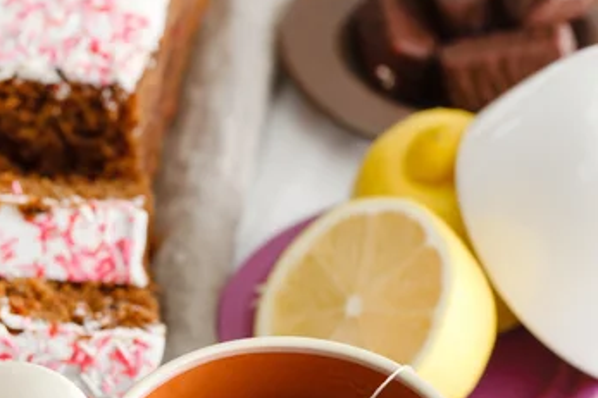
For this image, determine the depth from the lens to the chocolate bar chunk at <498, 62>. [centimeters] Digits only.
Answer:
68.0
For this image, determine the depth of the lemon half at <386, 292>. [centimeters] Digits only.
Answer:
56.5
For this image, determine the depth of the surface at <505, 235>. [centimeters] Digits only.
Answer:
57.6
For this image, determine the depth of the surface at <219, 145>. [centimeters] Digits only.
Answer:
68.6
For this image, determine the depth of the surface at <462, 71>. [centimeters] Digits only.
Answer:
68.1
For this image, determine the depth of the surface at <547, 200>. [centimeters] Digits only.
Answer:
56.8
